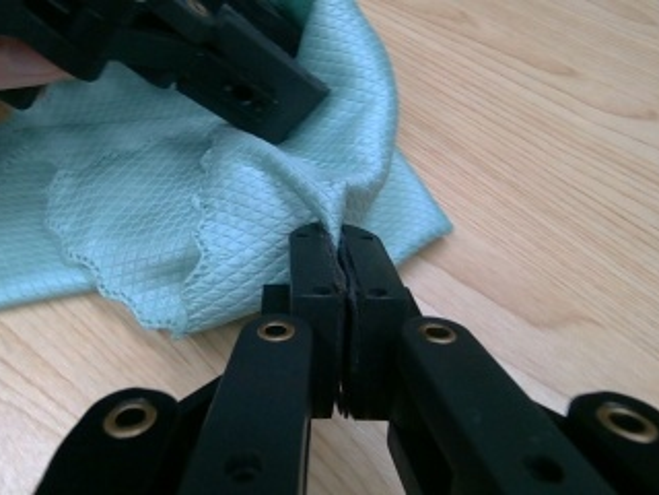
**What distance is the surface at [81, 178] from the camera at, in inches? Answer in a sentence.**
The distance from the camera to the surface at [81, 178] is 4.9 in.

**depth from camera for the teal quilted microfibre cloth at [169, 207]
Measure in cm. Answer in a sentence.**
The range from the camera to the teal quilted microfibre cloth at [169, 207] is 11.9 cm.

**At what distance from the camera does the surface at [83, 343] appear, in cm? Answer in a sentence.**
Looking through the camera, the surface at [83, 343] is about 11.3 cm away.

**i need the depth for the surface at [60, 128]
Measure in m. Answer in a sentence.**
The surface at [60, 128] appears at a camera distance of 0.138 m.

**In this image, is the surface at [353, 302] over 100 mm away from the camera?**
no

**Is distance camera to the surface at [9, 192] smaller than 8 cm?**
no

